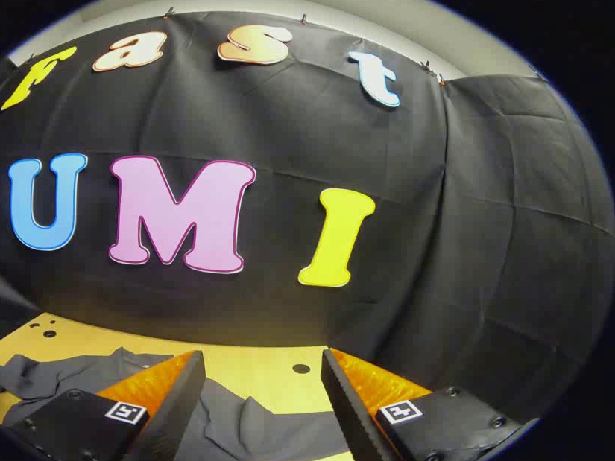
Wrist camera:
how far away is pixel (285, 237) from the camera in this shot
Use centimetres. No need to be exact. The depth of pixel (285, 237) is 61 centimetres.
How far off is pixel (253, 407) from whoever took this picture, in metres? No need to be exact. The distance from the camera to pixel (253, 407) is 0.39 metres.
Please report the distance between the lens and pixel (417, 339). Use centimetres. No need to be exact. Seen from the camera, pixel (417, 339) lies at a depth of 66 centimetres.
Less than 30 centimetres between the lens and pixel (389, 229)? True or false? false
